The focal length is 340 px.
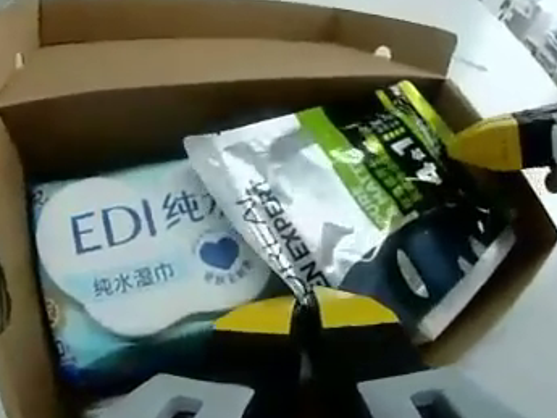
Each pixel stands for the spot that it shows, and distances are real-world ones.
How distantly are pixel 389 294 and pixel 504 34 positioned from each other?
101.5 cm

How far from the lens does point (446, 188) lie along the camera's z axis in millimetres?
172

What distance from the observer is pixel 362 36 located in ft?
0.972

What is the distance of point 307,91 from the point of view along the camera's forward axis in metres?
0.174

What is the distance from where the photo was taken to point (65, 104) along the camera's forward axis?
11.8 cm

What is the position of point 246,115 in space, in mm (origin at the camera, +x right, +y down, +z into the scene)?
(-17, -48, 170)

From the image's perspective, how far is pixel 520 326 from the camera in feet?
0.779

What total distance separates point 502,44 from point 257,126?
0.864m

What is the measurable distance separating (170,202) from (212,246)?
26 mm

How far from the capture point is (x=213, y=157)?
0.142 meters

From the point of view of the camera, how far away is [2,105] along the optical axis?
4.00 inches

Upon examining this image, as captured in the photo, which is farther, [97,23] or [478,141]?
[97,23]

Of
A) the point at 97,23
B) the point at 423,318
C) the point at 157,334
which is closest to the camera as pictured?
the point at 157,334

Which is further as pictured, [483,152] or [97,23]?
[97,23]

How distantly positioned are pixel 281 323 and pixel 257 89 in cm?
11.2

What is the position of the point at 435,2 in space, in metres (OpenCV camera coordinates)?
(0.369, -0.469, 0.631)

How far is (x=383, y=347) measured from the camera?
0.081 meters

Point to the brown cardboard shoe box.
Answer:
(7, 302)
